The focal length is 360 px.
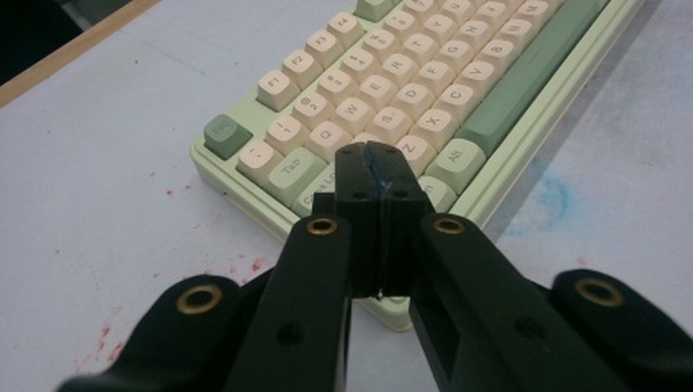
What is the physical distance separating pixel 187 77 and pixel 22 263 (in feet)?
0.541

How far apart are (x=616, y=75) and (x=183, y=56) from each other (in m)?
0.307

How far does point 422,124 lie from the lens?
0.161 meters

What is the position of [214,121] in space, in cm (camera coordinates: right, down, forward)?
(-6.7, -3.8, 17.9)

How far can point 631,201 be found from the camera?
153mm

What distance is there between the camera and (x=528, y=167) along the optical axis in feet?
0.566

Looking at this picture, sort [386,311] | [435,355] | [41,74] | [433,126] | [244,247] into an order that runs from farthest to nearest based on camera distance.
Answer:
[41,74] > [244,247] > [433,126] > [386,311] > [435,355]

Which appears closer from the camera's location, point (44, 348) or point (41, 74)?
point (44, 348)

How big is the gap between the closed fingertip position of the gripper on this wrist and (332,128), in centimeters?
6.9

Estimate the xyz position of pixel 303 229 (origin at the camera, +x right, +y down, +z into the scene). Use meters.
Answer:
(-0.010, 0.007, 0.078)

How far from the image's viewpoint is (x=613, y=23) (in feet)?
0.608

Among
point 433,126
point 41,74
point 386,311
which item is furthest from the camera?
point 41,74

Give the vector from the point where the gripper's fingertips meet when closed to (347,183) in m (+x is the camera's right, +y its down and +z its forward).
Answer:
(-0.005, 0.001, -0.015)

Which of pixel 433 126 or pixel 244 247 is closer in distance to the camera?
pixel 433 126

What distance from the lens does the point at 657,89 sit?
0.595 ft

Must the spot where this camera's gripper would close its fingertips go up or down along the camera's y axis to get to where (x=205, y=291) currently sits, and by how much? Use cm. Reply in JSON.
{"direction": "down", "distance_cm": 2.2}

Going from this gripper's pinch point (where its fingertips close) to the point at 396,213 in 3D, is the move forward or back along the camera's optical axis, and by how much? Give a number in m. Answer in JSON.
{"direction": "back", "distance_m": 0.024}

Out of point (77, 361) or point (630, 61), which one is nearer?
point (77, 361)

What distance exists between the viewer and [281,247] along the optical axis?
0.582 feet

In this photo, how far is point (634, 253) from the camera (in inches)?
5.57

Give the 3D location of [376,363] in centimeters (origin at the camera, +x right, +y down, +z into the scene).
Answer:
(1.2, 6.6, 14.0)

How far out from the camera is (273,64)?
263mm

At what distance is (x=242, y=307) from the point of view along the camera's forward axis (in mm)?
64

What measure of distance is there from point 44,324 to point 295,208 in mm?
147

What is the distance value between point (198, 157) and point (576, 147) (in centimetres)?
18.9

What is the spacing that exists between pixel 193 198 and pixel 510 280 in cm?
18.8

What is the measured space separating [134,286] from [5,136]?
0.714 ft
